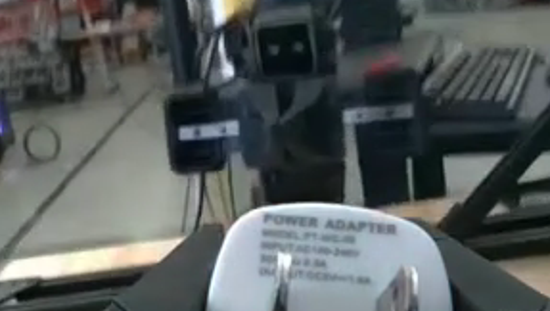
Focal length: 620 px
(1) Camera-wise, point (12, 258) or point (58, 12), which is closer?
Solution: That's point (12, 258).
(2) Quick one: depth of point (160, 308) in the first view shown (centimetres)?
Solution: Somewhere near 7.2 cm.
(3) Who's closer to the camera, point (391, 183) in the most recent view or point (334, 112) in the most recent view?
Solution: The nearer one is point (334, 112) in the most recent view.
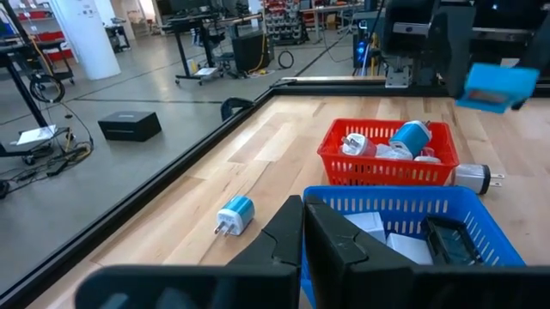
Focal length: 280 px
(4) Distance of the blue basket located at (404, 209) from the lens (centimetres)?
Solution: Somewhere near 26.7 cm.
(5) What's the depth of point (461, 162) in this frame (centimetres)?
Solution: It's roughly 38.2 cm from the lens.
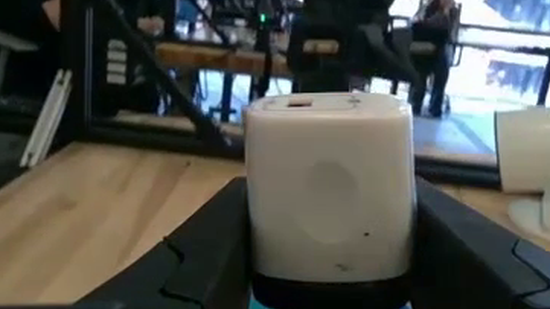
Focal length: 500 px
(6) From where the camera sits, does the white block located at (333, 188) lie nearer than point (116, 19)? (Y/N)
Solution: Y
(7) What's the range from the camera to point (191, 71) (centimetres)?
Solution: About 175.8 cm from the camera.
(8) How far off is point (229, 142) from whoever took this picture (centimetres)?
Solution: It's 75.0 cm away.
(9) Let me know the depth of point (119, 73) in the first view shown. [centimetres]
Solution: It's 507.1 cm away.
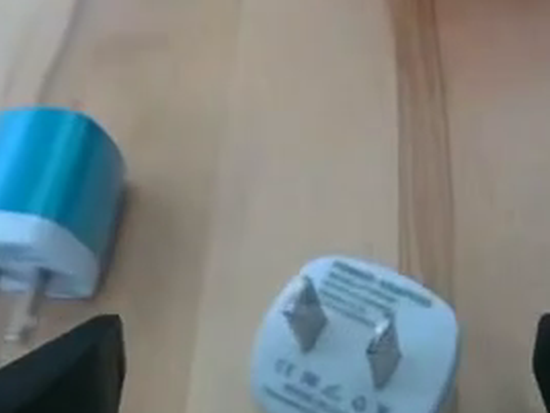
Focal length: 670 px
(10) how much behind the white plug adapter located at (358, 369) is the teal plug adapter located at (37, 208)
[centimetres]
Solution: 3.5 cm behind.
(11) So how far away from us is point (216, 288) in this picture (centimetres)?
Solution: It's roughly 15.0 cm from the lens.
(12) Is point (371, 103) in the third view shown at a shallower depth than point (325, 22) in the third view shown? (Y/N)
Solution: Y
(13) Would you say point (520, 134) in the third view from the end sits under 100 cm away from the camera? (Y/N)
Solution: Y
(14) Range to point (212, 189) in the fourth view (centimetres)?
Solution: It's about 16.4 cm away.
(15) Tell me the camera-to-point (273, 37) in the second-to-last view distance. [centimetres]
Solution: It's 184.4 cm away.
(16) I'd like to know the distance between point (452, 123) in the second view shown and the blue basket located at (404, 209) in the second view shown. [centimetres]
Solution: Somewhere around 30.4 cm.
